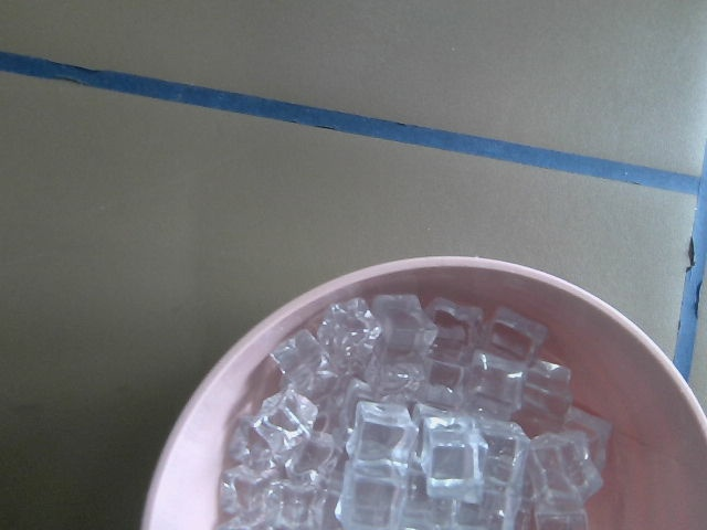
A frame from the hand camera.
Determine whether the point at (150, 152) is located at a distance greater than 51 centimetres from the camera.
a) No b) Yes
a

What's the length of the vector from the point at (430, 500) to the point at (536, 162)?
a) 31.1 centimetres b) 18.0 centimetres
b

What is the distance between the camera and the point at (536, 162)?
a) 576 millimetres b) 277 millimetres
b

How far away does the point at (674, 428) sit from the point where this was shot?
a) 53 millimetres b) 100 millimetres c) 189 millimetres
c

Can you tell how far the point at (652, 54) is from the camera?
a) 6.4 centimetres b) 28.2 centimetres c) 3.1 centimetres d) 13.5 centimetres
b

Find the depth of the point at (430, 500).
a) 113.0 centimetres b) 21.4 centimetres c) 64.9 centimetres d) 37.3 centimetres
b

